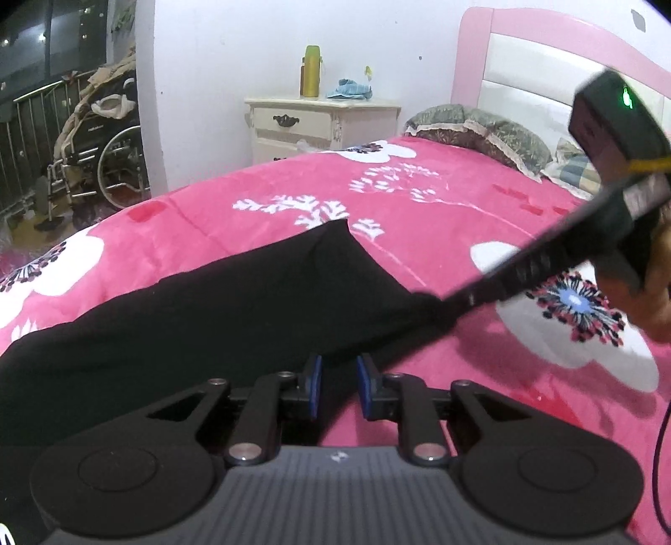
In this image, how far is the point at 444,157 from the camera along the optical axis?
59.6 centimetres

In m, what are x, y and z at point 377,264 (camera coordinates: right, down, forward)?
(0.036, -0.018, 0.266)

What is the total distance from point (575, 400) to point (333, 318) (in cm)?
18.5

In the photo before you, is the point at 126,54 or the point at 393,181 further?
the point at 126,54

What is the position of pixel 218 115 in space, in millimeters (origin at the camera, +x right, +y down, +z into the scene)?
(-504, -734, 1151)

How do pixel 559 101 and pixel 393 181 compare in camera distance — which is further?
pixel 559 101

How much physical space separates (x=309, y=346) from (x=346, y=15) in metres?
1.493

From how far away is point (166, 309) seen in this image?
19.9cm

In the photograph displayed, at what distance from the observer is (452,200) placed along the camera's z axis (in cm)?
40.8

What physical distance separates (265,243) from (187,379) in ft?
0.528

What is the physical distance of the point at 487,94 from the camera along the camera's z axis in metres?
0.800

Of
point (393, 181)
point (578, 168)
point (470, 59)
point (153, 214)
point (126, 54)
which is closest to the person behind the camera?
point (153, 214)

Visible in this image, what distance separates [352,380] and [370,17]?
144.8 centimetres

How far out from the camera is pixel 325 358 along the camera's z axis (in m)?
0.182

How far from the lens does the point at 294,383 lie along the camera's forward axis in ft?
0.330

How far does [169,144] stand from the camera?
1.067 meters

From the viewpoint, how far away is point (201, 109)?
3.537 feet

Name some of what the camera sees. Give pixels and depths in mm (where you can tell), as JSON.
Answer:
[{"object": "pink flowered blanket", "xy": [420, 210], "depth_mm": 370}, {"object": "pink headboard", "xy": [524, 55], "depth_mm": 650}, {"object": "black garment", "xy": [210, 319], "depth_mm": 199}, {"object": "yellow bottle", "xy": [311, 71], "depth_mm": 1084}, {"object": "wheelchair", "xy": [109, 159], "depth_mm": 1210}, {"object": "thin cable", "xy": [655, 461]}]
